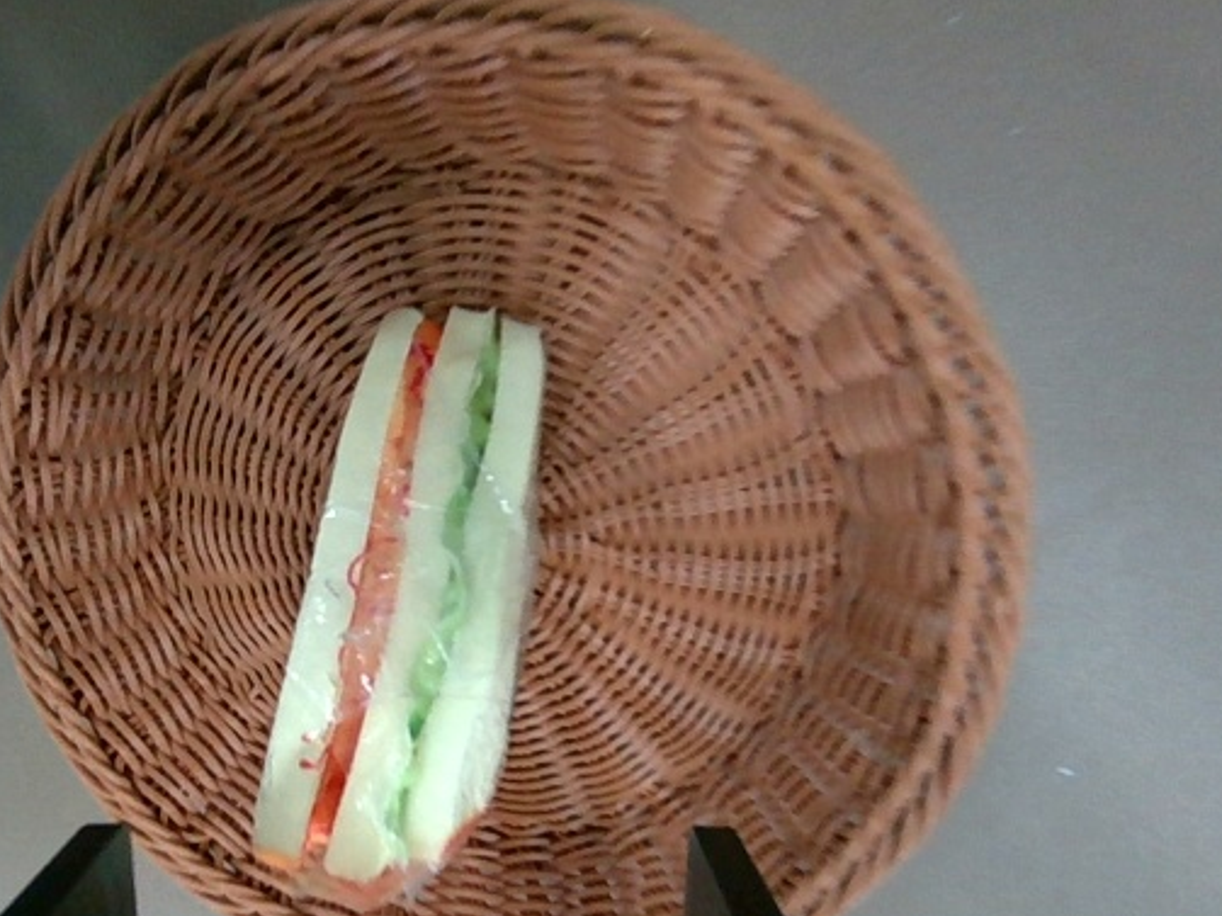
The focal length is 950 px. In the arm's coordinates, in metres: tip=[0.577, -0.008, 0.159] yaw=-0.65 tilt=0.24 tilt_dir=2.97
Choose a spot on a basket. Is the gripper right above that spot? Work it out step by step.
Basket: pixel (810, 331)
Going straight down, the gripper lands at: (495, 677)
Error right in the image ~ 0.073 m
Error up in the image ~ 0.078 m
Image right, in the arm's axes = (cos(yaw), sin(yaw)) = (cos(-0.65), sin(-0.65)) = (0.796, -0.605)
Image up, in the arm's axes = (-sin(yaw), cos(yaw)) = (0.605, 0.796)
Move = error right * image right + error up * image up = 0.073 * (0.796, -0.605) + 0.078 * (0.605, 0.796) = (0.105, 0.018) m
Target = tip + move = (0.577, -0.008) + (0.105, 0.018) = (0.682, 0.010) m
Length of the move = sqrt(0.105**2 + 0.018**2) = 0.107 m
Lined up (within 0.02 m)? 0.107 >= 0.02, so no
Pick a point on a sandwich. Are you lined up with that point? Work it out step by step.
Sandwich: pixel (411, 598)
Going straight down, the gripper lands at: (495, 677)
Error right in the image ~ -0.021 m
Error up in the image ~ 0.018 m
Image right, in the arm's axes = (cos(yaw), sin(yaw)) = (cos(-0.65), sin(-0.65)) = (0.796, -0.605)
Image up, in the arm's axes = (-sin(yaw), cos(yaw)) = (0.605, 0.796)
Move = error right * image right + error up * image up = -0.021 * (0.796, -0.605) + 0.018 * (0.605, 0.796) = (-0.006, 0.027) m
Target = tip + move = (0.577, -0.008) + (-0.006, 0.027) = (0.571, 0.019) m
Length of the move = sqrt((-0.006)**2 + 0.027**2) = 0.028 m
Lined up (within 0.02 m)? 0.028 >= 0.02, so no
